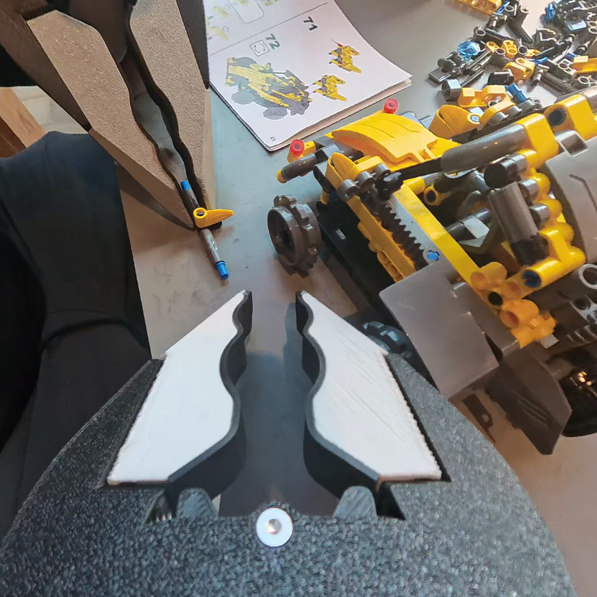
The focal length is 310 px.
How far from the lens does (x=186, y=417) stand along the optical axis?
2.81 inches

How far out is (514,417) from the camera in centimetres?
12.9

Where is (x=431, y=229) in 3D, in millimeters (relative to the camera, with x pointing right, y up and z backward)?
(51, 26, -131)

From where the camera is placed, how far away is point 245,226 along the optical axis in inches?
7.59

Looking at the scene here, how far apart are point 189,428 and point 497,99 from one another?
293mm

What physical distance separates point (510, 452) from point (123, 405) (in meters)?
0.167

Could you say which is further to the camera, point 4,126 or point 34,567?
point 4,126

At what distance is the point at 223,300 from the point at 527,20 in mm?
349

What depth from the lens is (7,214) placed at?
0.295 metres

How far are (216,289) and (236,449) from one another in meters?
0.118

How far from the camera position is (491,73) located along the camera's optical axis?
26.7 centimetres

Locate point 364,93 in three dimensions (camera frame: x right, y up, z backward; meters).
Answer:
(0.045, 0.146, -0.245)

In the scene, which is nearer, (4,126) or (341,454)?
(341,454)

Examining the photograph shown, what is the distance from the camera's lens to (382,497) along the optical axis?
0.061 meters

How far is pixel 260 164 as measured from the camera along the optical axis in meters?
0.215

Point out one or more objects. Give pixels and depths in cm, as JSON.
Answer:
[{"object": "open instruction booklet", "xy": [299, 54], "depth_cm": 26.0}, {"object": "dark sprocket wheel", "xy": [293, 234], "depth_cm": 15.2}]

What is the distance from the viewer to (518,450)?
0.149m

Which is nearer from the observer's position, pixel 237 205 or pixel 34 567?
pixel 34 567
